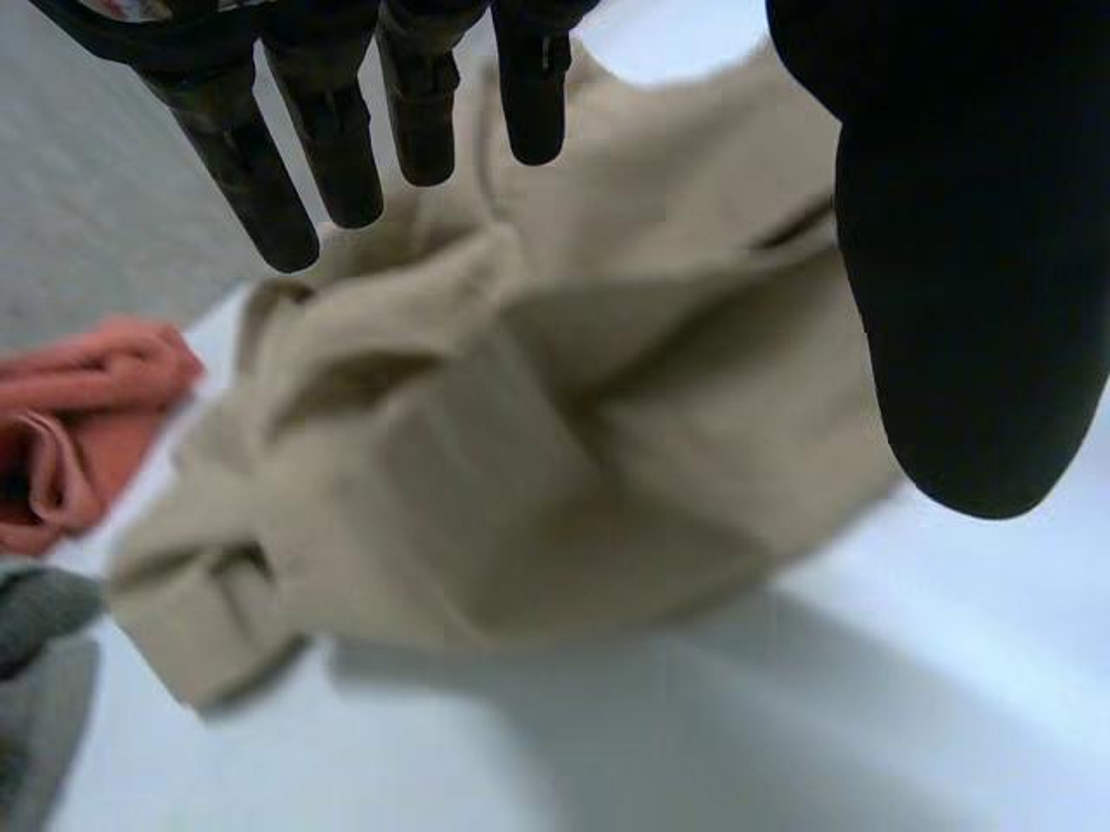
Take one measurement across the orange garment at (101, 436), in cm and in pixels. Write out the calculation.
Actual size ~ 12.5 cm
Edge pixels: (101, 326), (101, 517)
Size in the image = 517 - 326 = 191 px
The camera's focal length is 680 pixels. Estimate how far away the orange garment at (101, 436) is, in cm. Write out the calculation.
Depth = focal length * actual size / size in the image = 680 * 12.5 / 191 = 44.5 cm
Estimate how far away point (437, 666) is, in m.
0.223
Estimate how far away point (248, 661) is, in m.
0.250
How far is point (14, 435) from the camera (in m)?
0.409
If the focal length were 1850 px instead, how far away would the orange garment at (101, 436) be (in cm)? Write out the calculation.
Depth = focal length * actual size / size in the image = 1850 * 12.5 / 191 = 121.1 cm
